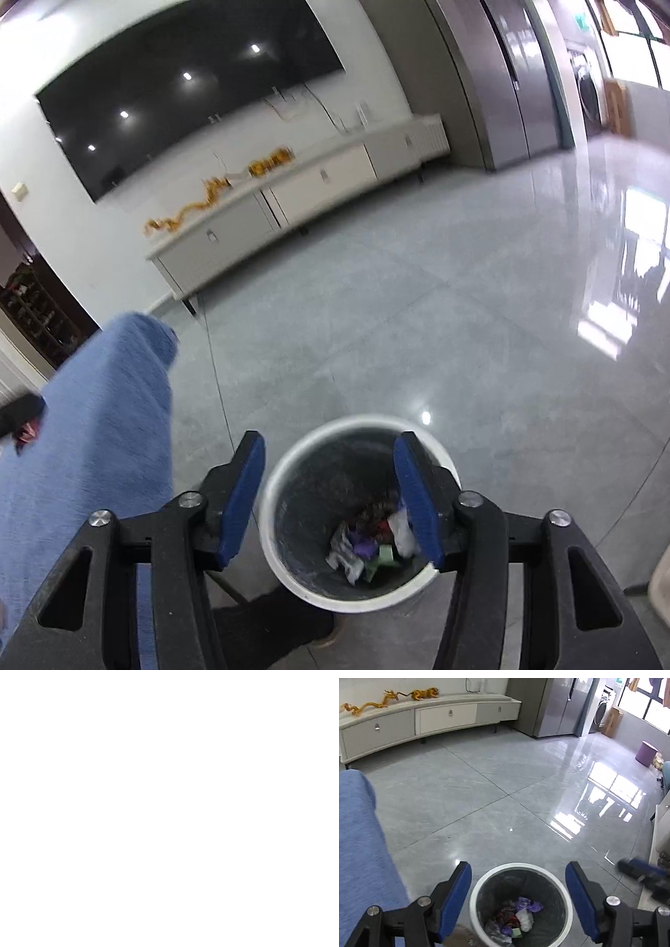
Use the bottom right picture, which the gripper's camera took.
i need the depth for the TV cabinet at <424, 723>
129.3 centimetres

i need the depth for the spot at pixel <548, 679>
150.9 centimetres

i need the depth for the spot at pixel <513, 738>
187.1 centimetres

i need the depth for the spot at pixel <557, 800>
119.2 centimetres

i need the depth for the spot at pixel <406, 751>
136.7 centimetres

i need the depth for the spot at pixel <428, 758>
132.7 centimetres

